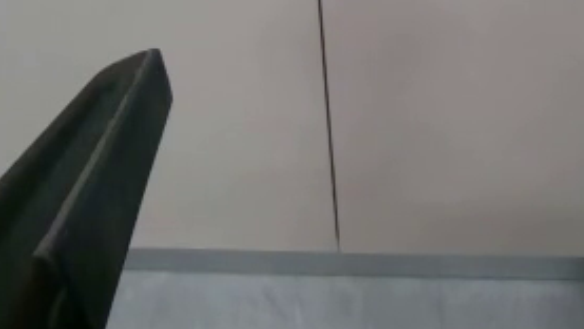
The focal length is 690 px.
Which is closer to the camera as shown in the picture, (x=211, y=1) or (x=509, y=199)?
(x=211, y=1)

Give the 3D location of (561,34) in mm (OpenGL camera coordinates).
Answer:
(232, 112, -567)

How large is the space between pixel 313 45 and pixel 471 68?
14.4cm

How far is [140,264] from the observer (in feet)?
3.16

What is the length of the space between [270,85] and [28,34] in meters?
0.22

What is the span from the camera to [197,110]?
0.69 metres

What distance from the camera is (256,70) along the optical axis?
2.107ft

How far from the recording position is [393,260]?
90.7 centimetres

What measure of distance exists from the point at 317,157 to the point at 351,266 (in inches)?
10.37

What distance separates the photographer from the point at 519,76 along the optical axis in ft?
1.98

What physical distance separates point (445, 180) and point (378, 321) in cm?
25.6

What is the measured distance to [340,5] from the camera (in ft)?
1.90

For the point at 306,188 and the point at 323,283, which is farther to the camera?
the point at 323,283

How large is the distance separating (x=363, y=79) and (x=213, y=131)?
16.7cm

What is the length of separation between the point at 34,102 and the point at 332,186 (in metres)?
0.31

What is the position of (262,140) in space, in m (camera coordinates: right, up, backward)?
(-0.028, 0.026, -0.705)

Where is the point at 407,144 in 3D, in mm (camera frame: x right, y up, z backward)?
(116, 21, -685)

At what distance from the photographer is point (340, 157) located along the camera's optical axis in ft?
2.33

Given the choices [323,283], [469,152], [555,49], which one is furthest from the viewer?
[323,283]

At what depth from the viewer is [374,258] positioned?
905 millimetres

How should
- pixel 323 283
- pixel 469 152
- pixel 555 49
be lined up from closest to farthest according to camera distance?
1. pixel 555 49
2. pixel 469 152
3. pixel 323 283

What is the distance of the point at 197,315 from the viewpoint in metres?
0.92
